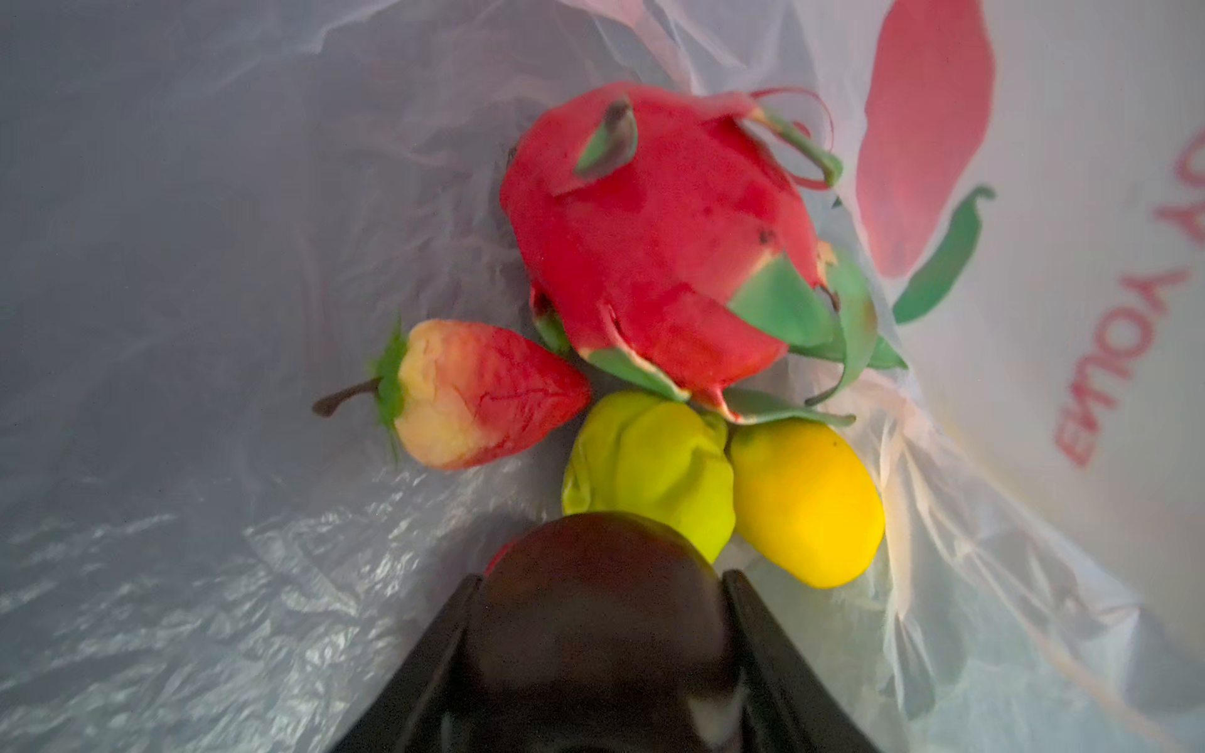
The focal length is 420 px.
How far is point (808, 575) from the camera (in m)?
0.184
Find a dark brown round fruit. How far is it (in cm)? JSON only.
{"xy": [600, 625], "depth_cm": 7.1}
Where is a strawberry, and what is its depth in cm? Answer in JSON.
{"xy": [475, 396], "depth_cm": 12.7}
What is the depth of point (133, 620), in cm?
12.6
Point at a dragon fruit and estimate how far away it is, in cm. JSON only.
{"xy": [651, 249], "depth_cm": 12.2}
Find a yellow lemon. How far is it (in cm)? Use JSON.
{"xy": [808, 503], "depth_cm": 17.4}
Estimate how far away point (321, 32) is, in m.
0.157
